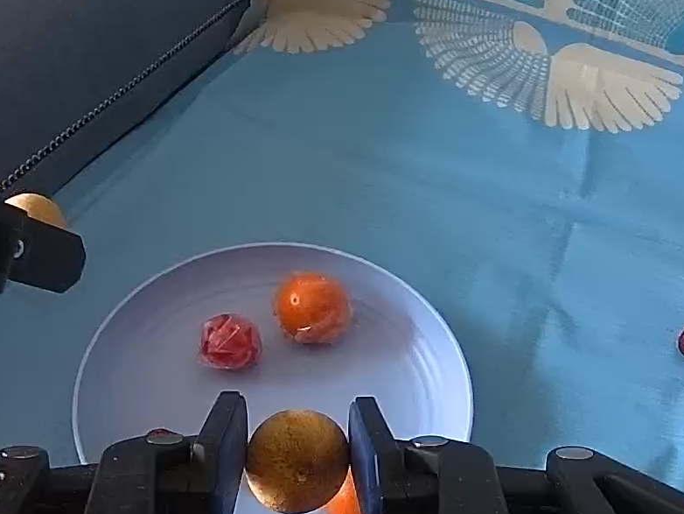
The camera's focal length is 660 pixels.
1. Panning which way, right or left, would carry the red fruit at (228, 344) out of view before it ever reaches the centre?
right
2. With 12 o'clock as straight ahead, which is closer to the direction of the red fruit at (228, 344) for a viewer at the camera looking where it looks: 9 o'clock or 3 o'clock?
9 o'clock
